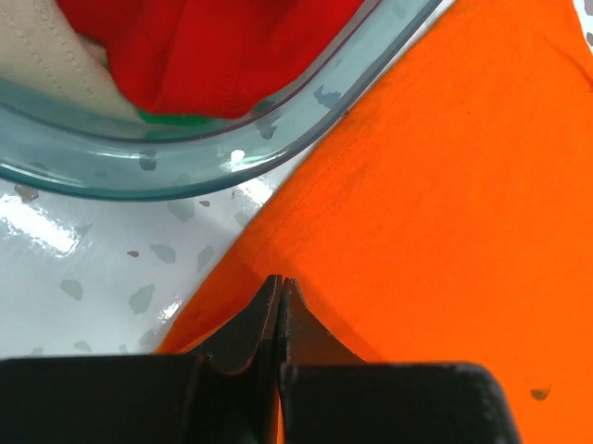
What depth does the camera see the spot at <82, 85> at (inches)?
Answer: 3.8
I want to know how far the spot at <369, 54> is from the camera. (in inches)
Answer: 4.2
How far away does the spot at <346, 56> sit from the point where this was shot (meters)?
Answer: 0.105
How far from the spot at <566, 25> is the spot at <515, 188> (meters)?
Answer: 0.107
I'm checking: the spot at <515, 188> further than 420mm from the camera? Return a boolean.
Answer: False
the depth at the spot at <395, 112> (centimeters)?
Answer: 20.2
